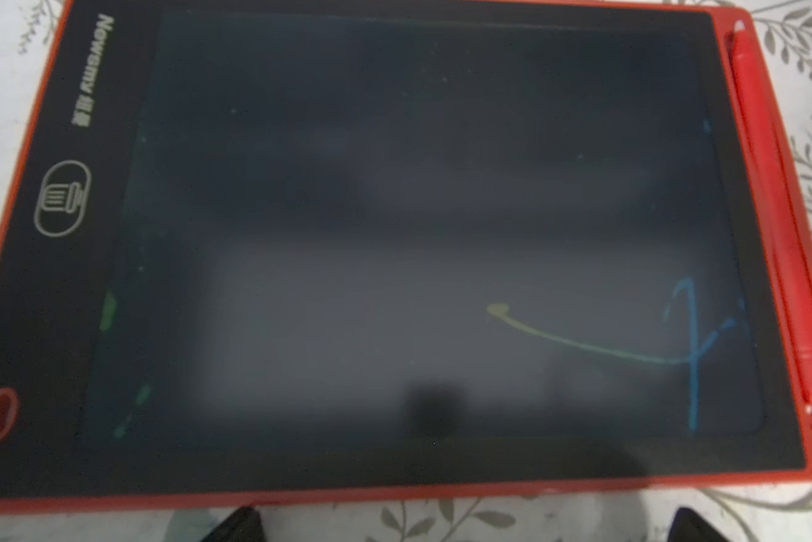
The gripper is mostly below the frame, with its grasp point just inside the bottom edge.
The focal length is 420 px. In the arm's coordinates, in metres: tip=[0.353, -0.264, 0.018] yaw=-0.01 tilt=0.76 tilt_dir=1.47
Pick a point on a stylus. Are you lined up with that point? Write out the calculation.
Stylus: pixel (811, 357)
Spot straight below the gripper: (462, 522)
Error right in the picture ≈ 0.097 m
Error up in the picture ≈ 0.038 m
Picture right, in the arm's axes = (cos(yaw), sin(yaw)) = (cos(-0.01), sin(-0.01)) = (1.000, -0.010)
Picture up, in the arm's axes = (-sin(yaw), cos(yaw)) = (0.010, 1.000)
Move = error right × picture right + error up × picture up = 0.097 × (1.000, -0.010) + 0.038 × (0.010, 1.000) = (0.097, 0.037) m
New position = tip + move = (0.353, -0.264) + (0.097, 0.037) = (0.450, -0.227) m
Distance to move = √(0.097² + 0.037²) = 0.104 m
Lined up (within 0.02 m)? 0.104 ≥ 0.02, so no
